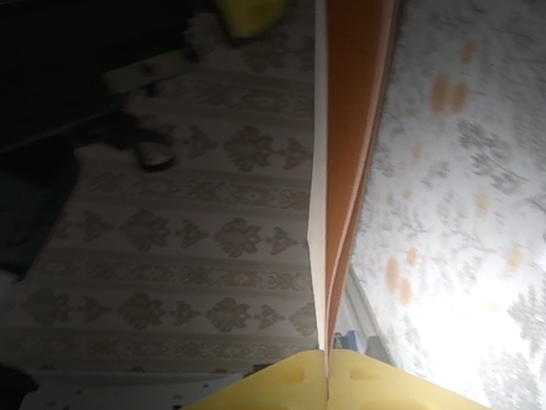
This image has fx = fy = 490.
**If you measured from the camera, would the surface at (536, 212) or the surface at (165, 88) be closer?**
the surface at (536, 212)

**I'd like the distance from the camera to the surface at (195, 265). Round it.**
approx. 75 cm

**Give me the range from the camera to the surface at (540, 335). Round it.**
approx. 28 cm

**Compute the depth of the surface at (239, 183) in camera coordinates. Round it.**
approx. 70 cm

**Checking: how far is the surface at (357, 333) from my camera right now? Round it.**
approx. 62 cm

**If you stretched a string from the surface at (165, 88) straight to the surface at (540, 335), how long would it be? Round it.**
approx. 52 cm

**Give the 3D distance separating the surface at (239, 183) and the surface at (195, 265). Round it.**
approx. 15 cm

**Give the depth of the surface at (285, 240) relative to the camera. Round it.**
approx. 75 cm

